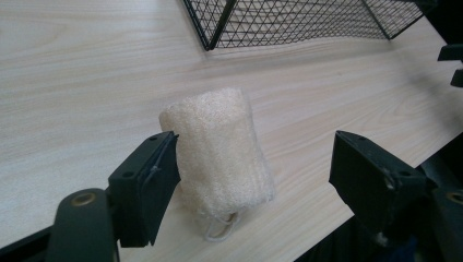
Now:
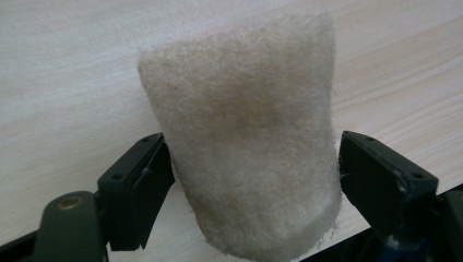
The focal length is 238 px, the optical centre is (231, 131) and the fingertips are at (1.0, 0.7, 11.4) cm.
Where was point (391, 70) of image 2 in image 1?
[291, 138]
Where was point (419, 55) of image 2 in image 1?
[304, 131]
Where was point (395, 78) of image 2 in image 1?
[295, 143]
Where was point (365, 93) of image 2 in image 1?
[280, 151]
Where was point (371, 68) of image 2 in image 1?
[280, 137]
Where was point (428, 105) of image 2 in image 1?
[318, 159]
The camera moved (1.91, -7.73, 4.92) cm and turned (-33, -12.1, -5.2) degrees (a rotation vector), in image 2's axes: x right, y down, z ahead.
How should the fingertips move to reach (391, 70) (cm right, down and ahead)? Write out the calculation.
Same point in image 1: (291, 138)
Lens distortion: small
Corrected for the turn = (291, 138) rotated by (33, 12.1, 5.2) degrees = (372, -10)
Disparity in y = -10 − 70 = -80 px
Pixels from centre = -10 − 131 = -141 px
Depth = (focal length × move down − pixels from centre × move ahead) ÷ disparity = (238 × (-7.73) − (-141) × 4.92) ÷ (-80) = (-1839.74 − (-693.72)) ÷ (-80) = -1146.02 ÷ (-80) = 14.3 cm
Right of the camera = (x − centre x) × depth ÷ focal length = (391 − 231) × 14.3 ÷ 238 = 9.6 cm
Down from the camera = (y − centre y) × depth ÷ focal length = (70 − 131) × 14.3 ÷ 238 = -3.7 cm
Offset = (right, down, depth) − fingertips = (9.6, -3.7, 14.3) − (1.0, 0.7, 11.4) = (8.6, -4.4, 2.9) cm
Would closing now pinch that exact spot? no
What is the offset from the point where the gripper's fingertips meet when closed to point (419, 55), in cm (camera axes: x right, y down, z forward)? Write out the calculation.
Same point in image 1: (304, 131)
Lens distortion: small
Corrected for the turn = (304, 131) rotated by (33, 12.1, 5.2) degrees = (393, -20)
Disparity in y = -20 − 55 = -75 px
Pixels from centre = -20 − 131 = -151 px
Depth = (focal length × move down − pixels from centre × move ahead) ÷ disparity = (238 × (-7.73) − (-151) × 4.92) ÷ (-75) = (-1839.74 − (-742.92)) ÷ (-75) = -1096.82 ÷ (-75) = 14.6 cm
Right of the camera ≈ 11.7 cm
Down from the camera ≈ -4.8 cm
Offset = (right, down, depth) − fingertips = (11.7, -4.8, 14.6) − (1.0, 0.7, 11.4) = (10.7, -5.5, 3.2) cm
Would closing now pinch that exact spot? no
